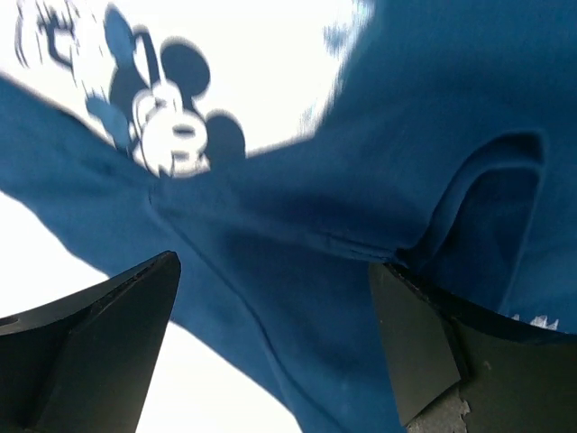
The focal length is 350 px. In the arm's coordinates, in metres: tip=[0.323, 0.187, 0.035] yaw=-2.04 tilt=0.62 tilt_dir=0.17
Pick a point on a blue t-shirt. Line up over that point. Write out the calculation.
Blue t-shirt: pixel (435, 170)
Spot straight below the gripper: (290, 243)
Offset right in the image ≈ 0.057 m
Offset up in the image ≈ 0.041 m
Image right, in the arm's axes = (cos(yaw), sin(yaw)) = (cos(-2.04), sin(-2.04)) = (-0.452, -0.892)
Image up, in the arm's axes = (-sin(yaw), cos(yaw)) = (0.892, -0.452)
Move = offset right · image right + offset up · image up = 0.057 · (-0.452, -0.892) + 0.041 · (0.892, -0.452) = (0.011, -0.069) m
Target = tip + move = (0.323, 0.187) + (0.011, -0.069) = (0.334, 0.118) m
Length of the move = √(0.011² + (-0.069)²) = 0.070 m
Lined up before moving (within 0.02 m)? 0.070 ≥ 0.02, so no
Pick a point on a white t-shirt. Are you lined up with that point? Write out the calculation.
White t-shirt: pixel (195, 86)
Spot straight below the gripper: (290, 243)
Offset right in the image ≈ -0.045 m
Offset up in the image ≈ 0.068 m
Image right, in the arm's axes = (cos(yaw), sin(yaw)) = (cos(-2.04), sin(-2.04)) = (-0.452, -0.892)
Image up, in the arm's axes = (-sin(yaw), cos(yaw)) = (0.892, -0.452)
Move = offset right · image right + offset up · image up = -0.045 · (-0.452, -0.892) + 0.068 · (0.892, -0.452) = (0.081, 0.009) m
Target = tip + move = (0.323, 0.187) + (0.081, 0.009) = (0.404, 0.196) m
Length of the move = √(0.081² + 0.009²) = 0.081 m
Lined up (within 0.02 m)? 0.081 ≥ 0.02, so no
